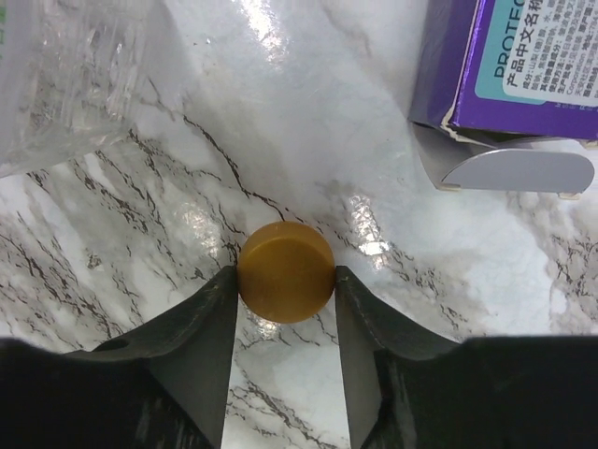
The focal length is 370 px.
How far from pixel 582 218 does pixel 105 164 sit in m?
0.193

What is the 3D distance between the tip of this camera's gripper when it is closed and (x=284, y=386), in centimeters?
6.2

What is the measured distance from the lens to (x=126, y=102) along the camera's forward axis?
0.431 feet

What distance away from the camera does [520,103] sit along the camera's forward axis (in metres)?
0.097

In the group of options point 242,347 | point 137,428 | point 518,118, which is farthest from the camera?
point 242,347

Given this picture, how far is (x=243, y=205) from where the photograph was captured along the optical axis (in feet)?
0.475

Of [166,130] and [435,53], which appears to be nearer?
[435,53]

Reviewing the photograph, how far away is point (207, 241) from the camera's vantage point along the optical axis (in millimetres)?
149

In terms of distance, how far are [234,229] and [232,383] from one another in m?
0.077

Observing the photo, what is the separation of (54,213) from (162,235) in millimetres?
43

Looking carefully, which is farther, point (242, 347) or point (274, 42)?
point (242, 347)

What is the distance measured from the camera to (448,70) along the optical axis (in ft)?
0.332

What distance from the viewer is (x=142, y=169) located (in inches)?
5.48

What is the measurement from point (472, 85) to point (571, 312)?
0.426 ft

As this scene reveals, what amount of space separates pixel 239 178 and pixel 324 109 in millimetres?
41

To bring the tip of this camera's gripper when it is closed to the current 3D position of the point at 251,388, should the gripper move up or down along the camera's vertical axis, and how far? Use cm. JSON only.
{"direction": "down", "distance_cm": 5.7}

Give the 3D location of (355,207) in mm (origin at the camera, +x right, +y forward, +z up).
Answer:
(21, 146, 8)

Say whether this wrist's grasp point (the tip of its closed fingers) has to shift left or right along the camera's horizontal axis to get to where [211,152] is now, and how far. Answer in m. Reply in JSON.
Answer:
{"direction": "left", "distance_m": 0.028}

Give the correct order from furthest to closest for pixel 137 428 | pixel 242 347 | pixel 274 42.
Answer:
pixel 242 347 > pixel 274 42 > pixel 137 428

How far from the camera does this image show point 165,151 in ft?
0.450

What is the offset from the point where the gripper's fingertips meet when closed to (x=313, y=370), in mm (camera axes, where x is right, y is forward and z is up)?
(12, 22, -48)

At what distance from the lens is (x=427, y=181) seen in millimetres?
144

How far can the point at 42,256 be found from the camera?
0.490ft

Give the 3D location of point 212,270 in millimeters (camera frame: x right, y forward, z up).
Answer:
(-37, 153, -19)

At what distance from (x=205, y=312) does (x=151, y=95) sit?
82 millimetres

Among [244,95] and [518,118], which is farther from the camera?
[244,95]

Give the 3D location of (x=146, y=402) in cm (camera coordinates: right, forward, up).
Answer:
(-2.6, 6.2, -3.0)
